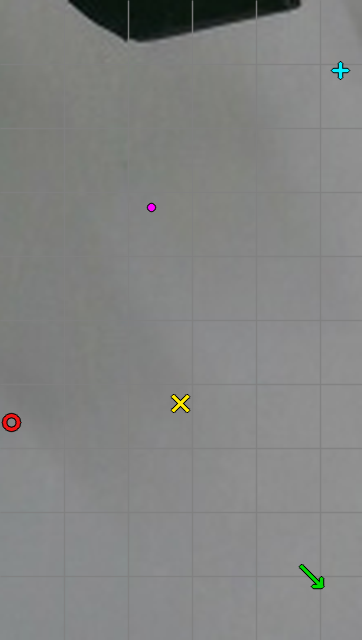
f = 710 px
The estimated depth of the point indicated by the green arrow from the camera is 24.9 cm.
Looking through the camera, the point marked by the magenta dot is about 20.6 cm away.
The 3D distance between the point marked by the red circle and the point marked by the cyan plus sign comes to 15.6 cm.
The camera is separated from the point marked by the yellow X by 21.6 cm.
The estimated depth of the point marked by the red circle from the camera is 19.0 cm.
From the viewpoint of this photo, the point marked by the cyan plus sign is 23.6 cm away.
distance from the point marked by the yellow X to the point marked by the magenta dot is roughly 5.9 cm
